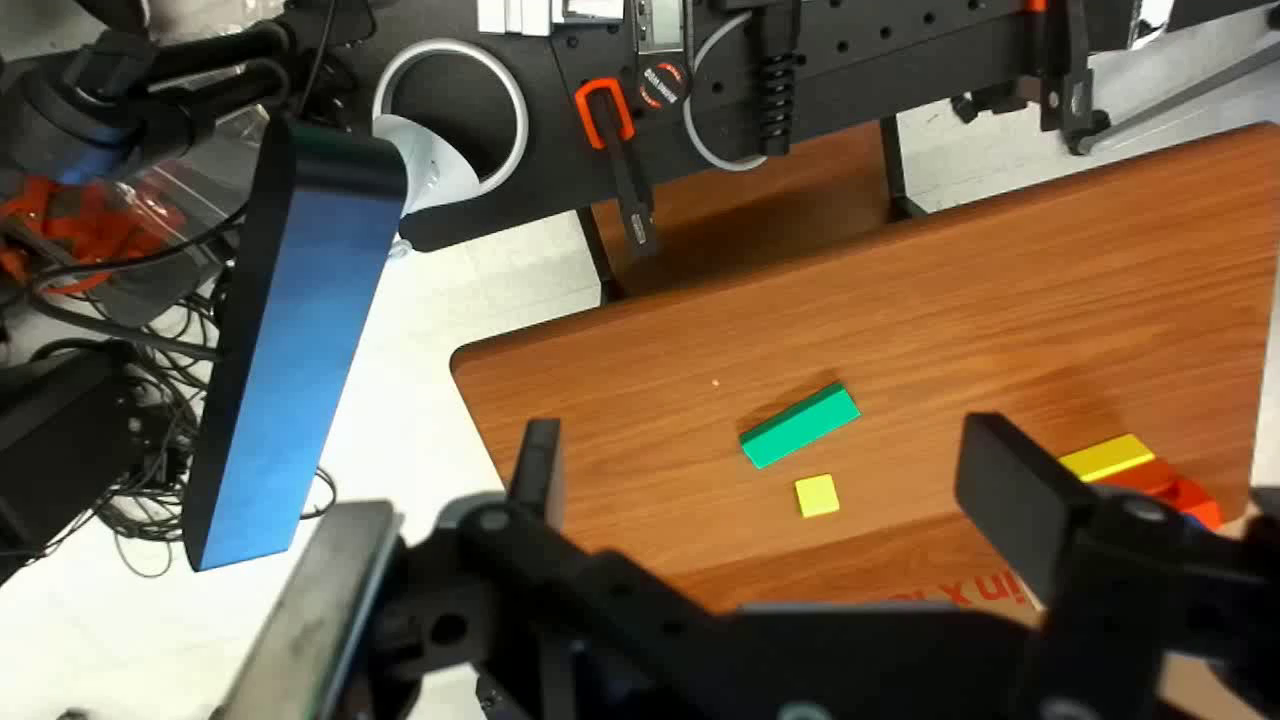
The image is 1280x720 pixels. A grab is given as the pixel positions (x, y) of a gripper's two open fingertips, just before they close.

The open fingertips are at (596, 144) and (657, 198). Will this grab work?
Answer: No

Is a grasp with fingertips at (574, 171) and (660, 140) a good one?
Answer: Yes

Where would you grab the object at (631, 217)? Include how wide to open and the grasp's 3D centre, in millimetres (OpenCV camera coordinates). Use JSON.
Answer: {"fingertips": [[595, 172], [649, 151]], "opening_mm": 36, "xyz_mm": [-10, -122, 449]}

